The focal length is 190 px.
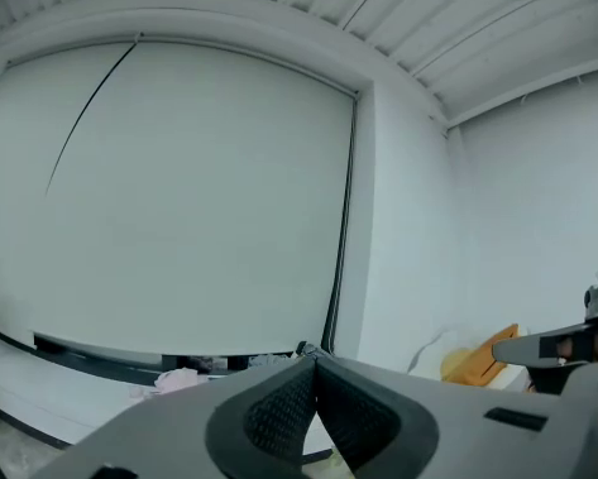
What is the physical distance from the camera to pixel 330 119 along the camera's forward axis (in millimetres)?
1251

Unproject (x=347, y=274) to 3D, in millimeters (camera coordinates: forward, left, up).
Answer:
(1064, -278, -203)

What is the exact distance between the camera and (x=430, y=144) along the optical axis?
1317 millimetres

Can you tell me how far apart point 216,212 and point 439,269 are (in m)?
1.422

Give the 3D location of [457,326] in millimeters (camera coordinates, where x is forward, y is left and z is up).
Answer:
(996, -1119, -589)

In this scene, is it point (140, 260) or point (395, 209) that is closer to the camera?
point (140, 260)

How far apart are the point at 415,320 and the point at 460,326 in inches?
17.33

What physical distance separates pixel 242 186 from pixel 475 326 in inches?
68.89

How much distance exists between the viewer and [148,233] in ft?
2.462

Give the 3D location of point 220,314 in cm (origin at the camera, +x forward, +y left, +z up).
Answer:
(83.0, 37.7, -34.4)

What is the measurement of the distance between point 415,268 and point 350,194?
0.623m

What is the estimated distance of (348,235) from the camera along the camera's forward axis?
1137 mm

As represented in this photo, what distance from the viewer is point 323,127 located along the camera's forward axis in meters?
1.214

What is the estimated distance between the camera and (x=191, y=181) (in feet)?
2.810

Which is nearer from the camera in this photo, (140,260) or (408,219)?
(140,260)

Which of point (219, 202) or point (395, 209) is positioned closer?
point (219, 202)

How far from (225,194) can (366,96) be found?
4.187ft

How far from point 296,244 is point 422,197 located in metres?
0.923

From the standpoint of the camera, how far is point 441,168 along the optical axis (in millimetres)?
1318

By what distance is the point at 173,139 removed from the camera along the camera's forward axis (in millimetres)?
837

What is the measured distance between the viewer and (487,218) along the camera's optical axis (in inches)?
42.37
